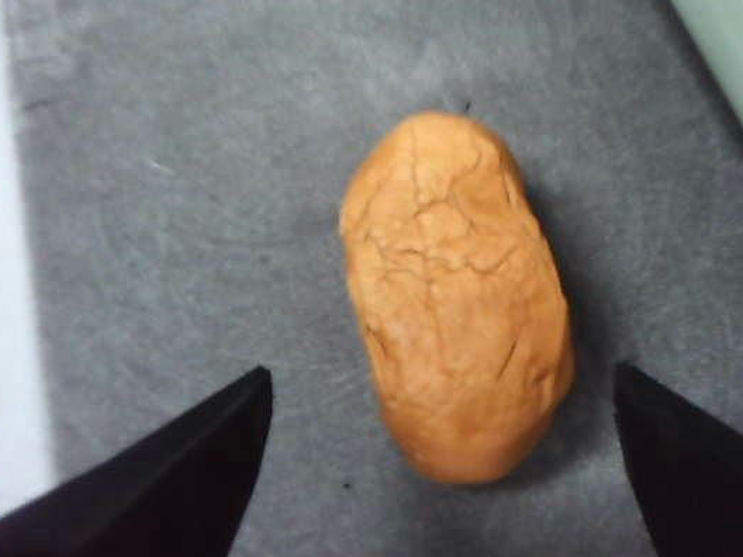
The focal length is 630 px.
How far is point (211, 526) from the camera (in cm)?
9.8
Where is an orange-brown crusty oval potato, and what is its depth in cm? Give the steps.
Position in the image: (455, 293)
Edge pixels: (409, 115), (505, 474)
Apparent size = √((505 − 409)² + (474 − 115)²) = 372 px
Actual size ≈ 8.8 cm
Distance from the camera = focal length × actual size / apparent size = 630 × 8.8 / 372 = 14.9 cm
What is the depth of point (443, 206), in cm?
14.6
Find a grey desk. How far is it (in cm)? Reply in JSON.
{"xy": [192, 111], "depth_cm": 21.0}
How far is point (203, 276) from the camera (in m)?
0.19
